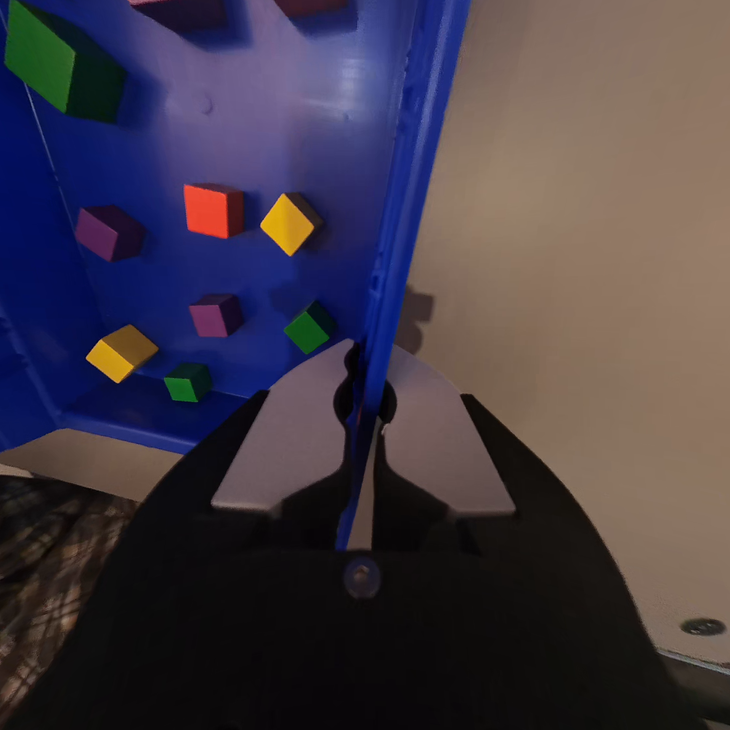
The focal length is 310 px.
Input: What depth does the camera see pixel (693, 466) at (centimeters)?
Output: The camera is 21.0 cm from pixel (693, 466).
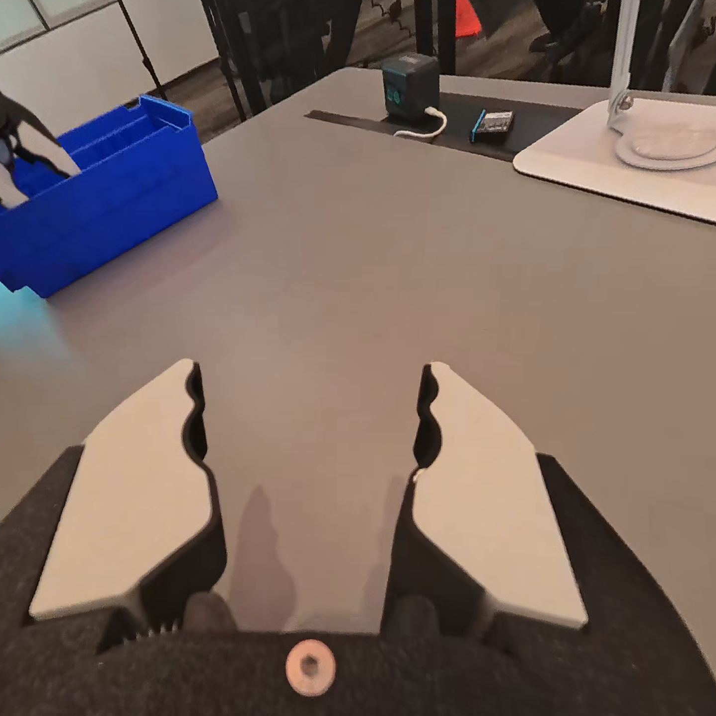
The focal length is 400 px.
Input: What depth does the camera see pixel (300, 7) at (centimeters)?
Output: The camera is 214.5 cm from pixel (300, 7).
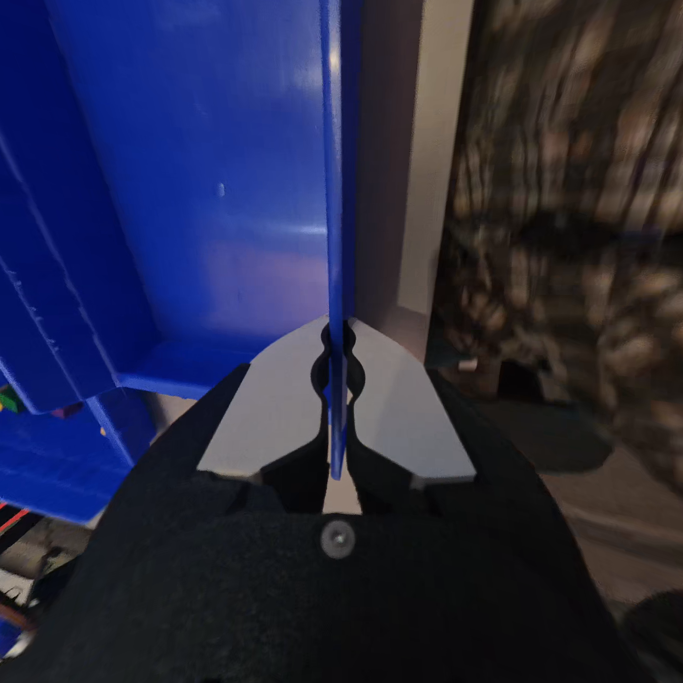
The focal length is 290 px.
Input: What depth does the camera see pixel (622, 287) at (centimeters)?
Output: The camera is 15.6 cm from pixel (622, 287).
